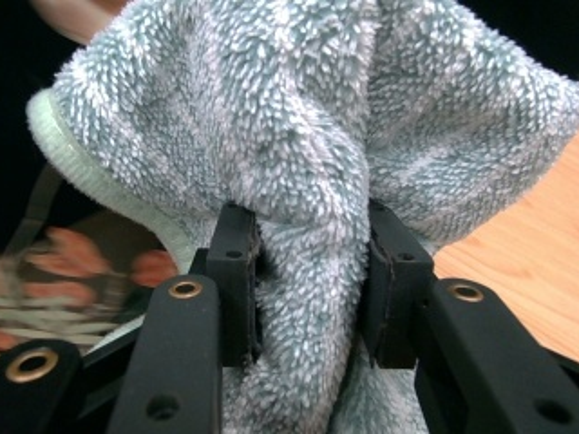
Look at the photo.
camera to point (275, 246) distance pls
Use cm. 8.5
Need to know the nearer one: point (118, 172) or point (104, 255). point (118, 172)
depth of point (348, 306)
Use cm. 8.5
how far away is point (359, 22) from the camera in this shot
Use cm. 7.7
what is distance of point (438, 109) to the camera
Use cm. 8.8
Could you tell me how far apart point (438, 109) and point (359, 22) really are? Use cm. 2.6
